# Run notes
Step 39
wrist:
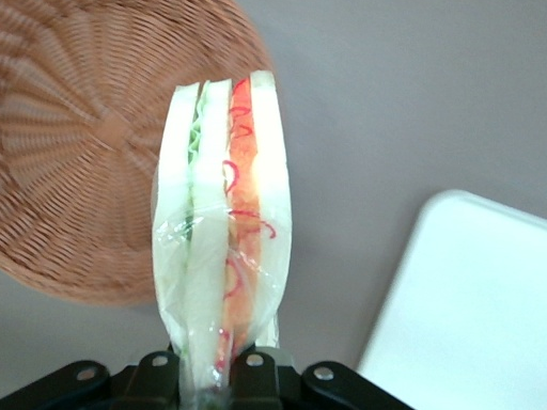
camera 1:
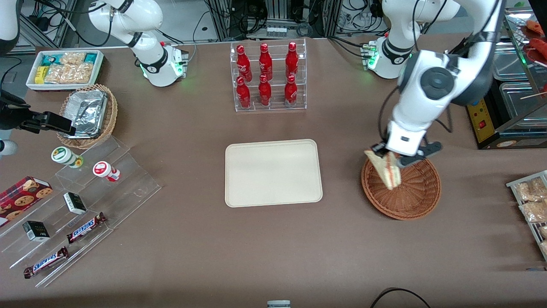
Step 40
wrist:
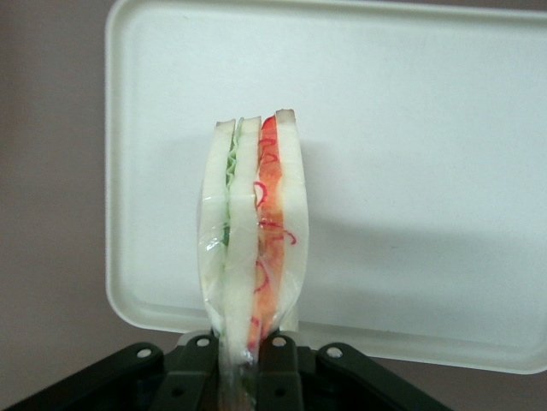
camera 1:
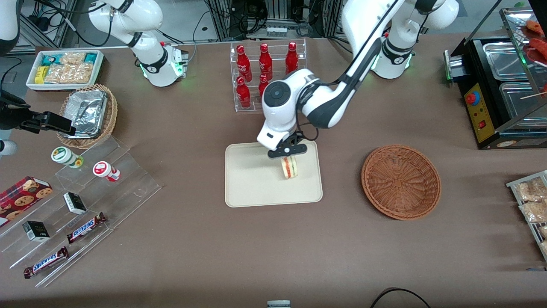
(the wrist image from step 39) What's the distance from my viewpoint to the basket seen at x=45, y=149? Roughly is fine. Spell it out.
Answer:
three hundred sixty-five millimetres
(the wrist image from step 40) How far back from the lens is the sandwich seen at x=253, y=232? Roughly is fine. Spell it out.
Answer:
one hundred forty-one millimetres
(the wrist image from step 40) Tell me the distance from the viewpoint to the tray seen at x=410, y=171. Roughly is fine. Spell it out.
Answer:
two hundred fifty-eight millimetres
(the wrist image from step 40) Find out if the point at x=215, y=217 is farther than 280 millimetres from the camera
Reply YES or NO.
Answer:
NO
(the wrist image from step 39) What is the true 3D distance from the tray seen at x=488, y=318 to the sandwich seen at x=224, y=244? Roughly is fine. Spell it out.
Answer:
three hundred seventy-three millimetres
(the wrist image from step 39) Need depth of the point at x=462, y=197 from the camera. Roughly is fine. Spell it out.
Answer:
three hundred ninety-nine millimetres
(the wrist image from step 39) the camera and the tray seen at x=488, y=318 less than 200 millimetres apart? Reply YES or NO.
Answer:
NO
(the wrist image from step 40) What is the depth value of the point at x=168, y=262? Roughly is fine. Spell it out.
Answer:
two hundred eighty-six millimetres
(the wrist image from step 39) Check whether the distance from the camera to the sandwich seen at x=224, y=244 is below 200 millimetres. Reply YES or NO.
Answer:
YES
